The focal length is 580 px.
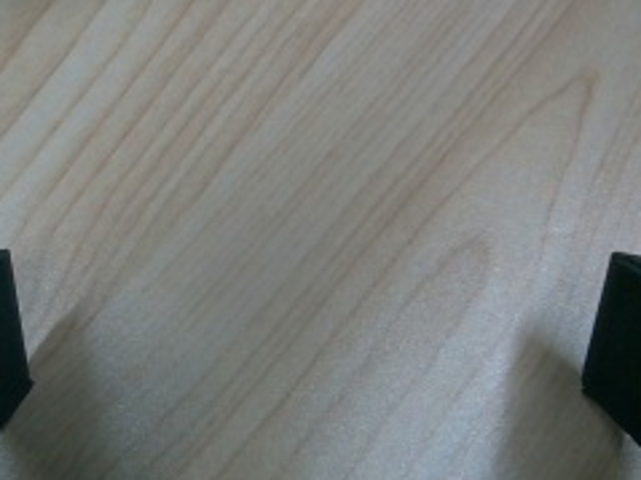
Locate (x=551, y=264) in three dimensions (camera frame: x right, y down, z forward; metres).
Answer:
(0.041, 0.004, 0.110)

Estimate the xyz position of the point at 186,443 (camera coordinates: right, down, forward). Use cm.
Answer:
(-2.1, 3.2, 8.9)

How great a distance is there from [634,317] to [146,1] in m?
0.114

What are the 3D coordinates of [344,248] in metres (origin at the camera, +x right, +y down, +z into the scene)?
(0.004, 0.002, 0.107)

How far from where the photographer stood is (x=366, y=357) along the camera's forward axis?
9.8cm

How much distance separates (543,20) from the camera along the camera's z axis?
0.452 ft

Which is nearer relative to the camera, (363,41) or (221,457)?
(221,457)

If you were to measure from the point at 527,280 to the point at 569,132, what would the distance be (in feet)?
0.116

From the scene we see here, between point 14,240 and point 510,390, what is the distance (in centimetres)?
9.0

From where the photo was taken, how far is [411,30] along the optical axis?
0.133 meters

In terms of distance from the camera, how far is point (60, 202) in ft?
0.346

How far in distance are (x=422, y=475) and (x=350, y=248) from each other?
40 mm

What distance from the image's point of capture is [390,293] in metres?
0.104

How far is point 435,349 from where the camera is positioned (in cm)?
10.0

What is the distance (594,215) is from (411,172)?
0.035 m

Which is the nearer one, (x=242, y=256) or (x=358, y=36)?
(x=242, y=256)

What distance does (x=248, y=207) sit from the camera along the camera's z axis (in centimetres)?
10.9

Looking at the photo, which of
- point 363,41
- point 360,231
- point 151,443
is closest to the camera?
point 151,443

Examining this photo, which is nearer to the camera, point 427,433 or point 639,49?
point 427,433

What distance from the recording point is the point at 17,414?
3.46 inches

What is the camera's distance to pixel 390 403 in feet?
0.312

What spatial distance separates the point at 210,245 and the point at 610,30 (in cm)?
10.2

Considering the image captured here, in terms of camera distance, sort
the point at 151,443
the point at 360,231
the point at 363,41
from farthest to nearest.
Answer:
the point at 363,41
the point at 360,231
the point at 151,443
